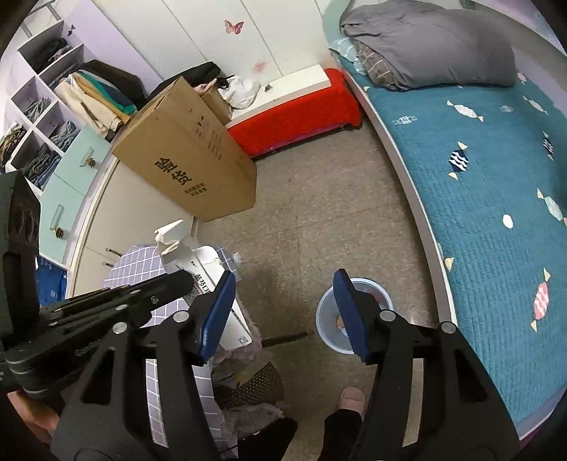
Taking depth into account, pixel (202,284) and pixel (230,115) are 1.319 metres apart.
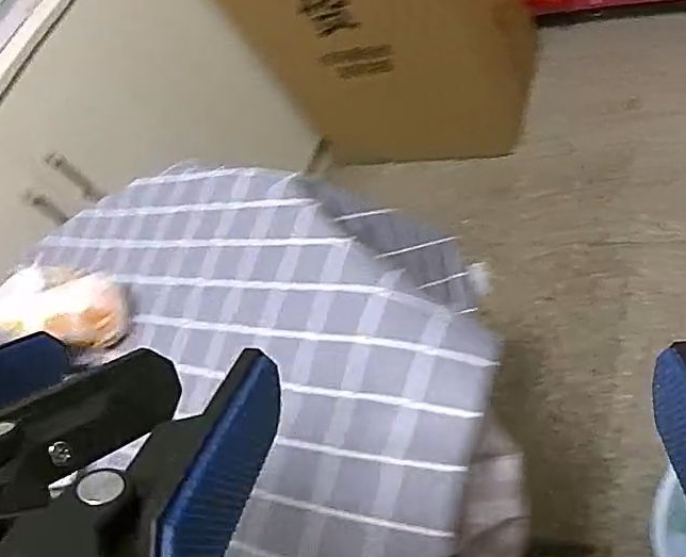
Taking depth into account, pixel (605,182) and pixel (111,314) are 0.978 metres apart.
